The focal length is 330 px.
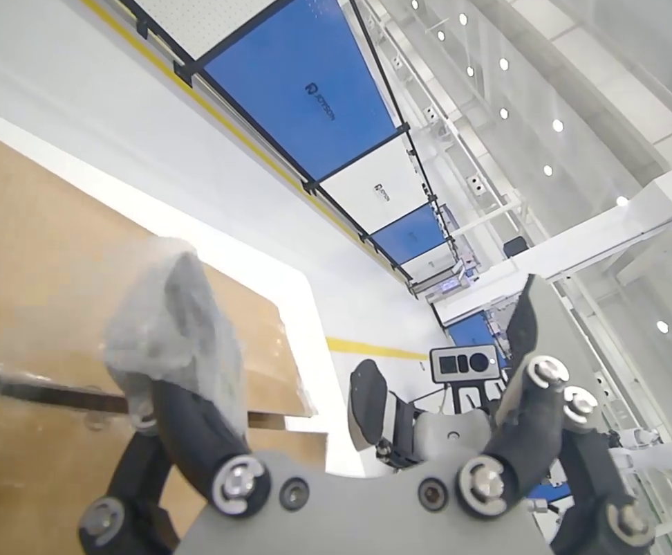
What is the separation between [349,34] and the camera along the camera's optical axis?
2.07m

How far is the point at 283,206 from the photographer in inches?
103.19

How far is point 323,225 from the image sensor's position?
3304mm

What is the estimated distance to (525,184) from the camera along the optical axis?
6.70m

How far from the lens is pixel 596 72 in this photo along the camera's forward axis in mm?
4527

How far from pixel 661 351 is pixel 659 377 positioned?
49.5 centimetres

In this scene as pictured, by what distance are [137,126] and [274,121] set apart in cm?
119.8

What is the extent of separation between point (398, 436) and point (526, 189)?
7.89 m

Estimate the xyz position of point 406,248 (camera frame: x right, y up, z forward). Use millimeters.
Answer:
(1080, 446, 4926)

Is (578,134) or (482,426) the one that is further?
(578,134)

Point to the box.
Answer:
(19, 256)

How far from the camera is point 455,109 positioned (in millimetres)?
6914

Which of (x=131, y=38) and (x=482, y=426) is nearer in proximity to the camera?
(x=482, y=426)

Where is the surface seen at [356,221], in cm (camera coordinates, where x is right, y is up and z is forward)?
(25.7, 68.8, 400.0)

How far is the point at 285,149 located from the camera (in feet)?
9.15

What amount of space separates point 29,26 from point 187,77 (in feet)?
3.15

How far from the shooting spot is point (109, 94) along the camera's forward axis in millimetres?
1450

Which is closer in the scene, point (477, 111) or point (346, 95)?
point (346, 95)
